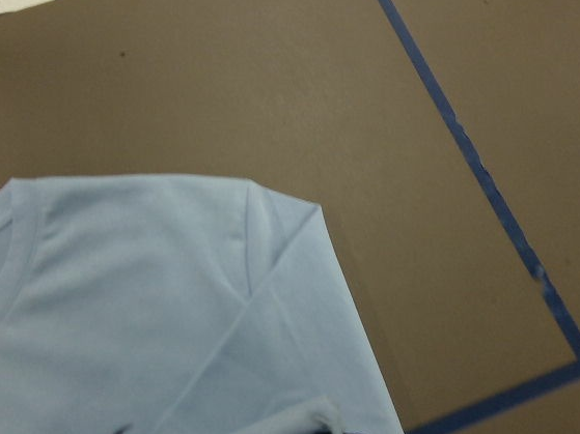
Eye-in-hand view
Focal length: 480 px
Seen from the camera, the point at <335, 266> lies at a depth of 309 millimeters.
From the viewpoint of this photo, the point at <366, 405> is 278 millimeters away.
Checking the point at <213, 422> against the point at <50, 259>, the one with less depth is the point at <213, 422>.
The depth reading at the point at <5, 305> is 309 millimeters.
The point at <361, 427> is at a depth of 273 millimeters.
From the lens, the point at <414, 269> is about 306 millimeters away.
